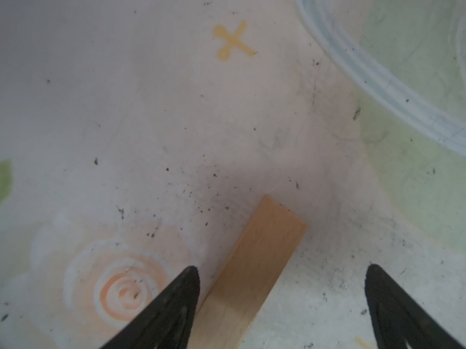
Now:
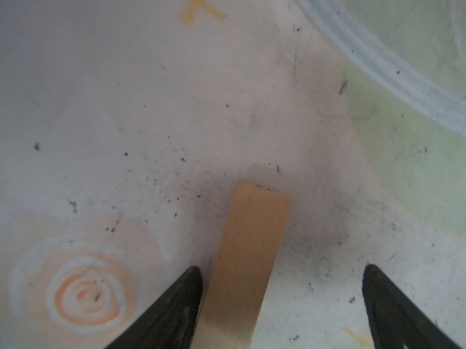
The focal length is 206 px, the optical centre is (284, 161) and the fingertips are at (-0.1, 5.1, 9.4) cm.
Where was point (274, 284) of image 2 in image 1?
[291, 292]
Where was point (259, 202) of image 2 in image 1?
[282, 216]
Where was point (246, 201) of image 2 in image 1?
[269, 215]
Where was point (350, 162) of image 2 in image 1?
[362, 180]
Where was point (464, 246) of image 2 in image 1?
out of view
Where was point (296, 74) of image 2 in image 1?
[315, 102]
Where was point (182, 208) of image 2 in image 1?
[212, 218]
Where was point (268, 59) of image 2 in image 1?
[290, 89]
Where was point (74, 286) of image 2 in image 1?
[117, 284]
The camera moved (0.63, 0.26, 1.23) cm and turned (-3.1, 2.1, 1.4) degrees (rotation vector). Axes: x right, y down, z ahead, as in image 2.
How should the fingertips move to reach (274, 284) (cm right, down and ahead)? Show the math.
In image 1: (291, 292)
Lens distortion: small
With the camera's turn undone = (291, 292) rotated by (3.1, -2.1, -1.4) degrees = (286, 277)
Disparity in x = 286 - 274 = 12 px
Pixels from centre = 286 - 284 = 2 px
Depth = (focal length * move right - pixels from centre * move ahead) / disparity = (206 * 0.63 - 2 * 1.23) / 12 = (129.78 - 2.46) / 12 = 127.32 / 12 = 10.6 cm
Right of the camera ~ -0.5 cm
Down from the camera ~ 5.9 cm
From the fingertips = (right, down, depth) - fingertips = (-0.5, 5.9, 10.6) - (-0.1, 5.1, 9.4) = (-0.4, 0.8, 1.2) cm
Would closing now pinch that exact spot? maybe
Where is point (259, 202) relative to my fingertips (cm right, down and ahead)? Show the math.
In image 1: (282, 216)
Lens distortion: small
With the camera's turn undone = (282, 216) rotated by (3.1, -2.1, -1.4) degrees = (276, 204)
Disparity in x = 276 - 259 = 17 px
Pixels from centre = 276 - 284 = -8 px
Depth = (focal length * move right - pixels from centre * move ahead) / disparity = (206 * 0.63 - (-8) * 1.23) / 17 = (129.78 - (-9.84)) / 17 = 139.62 / 17 = 8.2 cm
Right of the camera = (x - centre x) * depth / focal length = (259 - 284) * 8.2 / 206 = -1.0 cm
Down from the camera = (y - centre y) * depth / focal length = (202 - 161) * 8.2 / 206 = 1.6 cm
From the fingertips = (right, down, depth) - fingertips = (-1.0, 1.6, 8.2) - (-0.1, 5.1, 9.4) = (-0.9, -3.5, -1.2) cm
Would closing now pinch that exact spot? no
